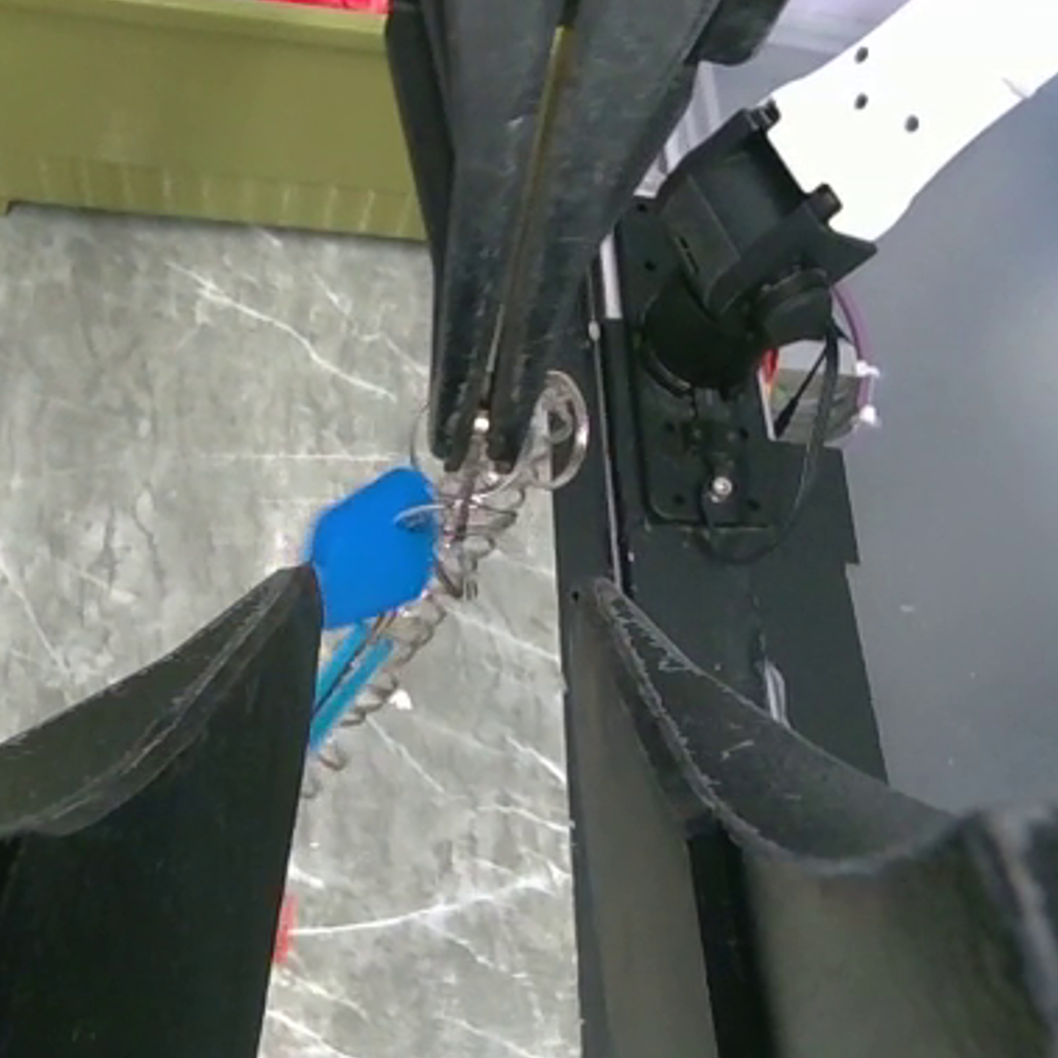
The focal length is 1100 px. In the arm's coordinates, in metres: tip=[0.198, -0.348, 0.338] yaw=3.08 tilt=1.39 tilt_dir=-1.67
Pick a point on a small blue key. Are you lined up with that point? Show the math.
Small blue key: pixel (372, 542)
Where the gripper would land if lowered vertically: (309, 904)
Offset right in the image ≈ -0.009 m (measured in the arm's xy plane; from this camera angle, the point appears right of the landing spot)
Offset up in the image ≈ 0.010 m
Image right, in the arm's axes = (cos(yaw), sin(yaw)) = (cos(3.08), sin(3.08)) = (-0.998, 0.062)
Image up, in the arm's axes = (-sin(yaw), cos(yaw)) = (-0.062, -0.998)
Move = offset right × image right + offset up × image up = -0.009 × (-0.998, 0.062) + 0.010 × (-0.062, -0.998) = (0.008, -0.011) m
Goal = tip + move = (0.198, -0.348) + (0.008, -0.011) = (0.206, -0.359) m
Distance to move = √(0.008² + (-0.011)²) = 0.014 m
Lined up (within 0.02 m)? 0.014 < 0.02, so yes
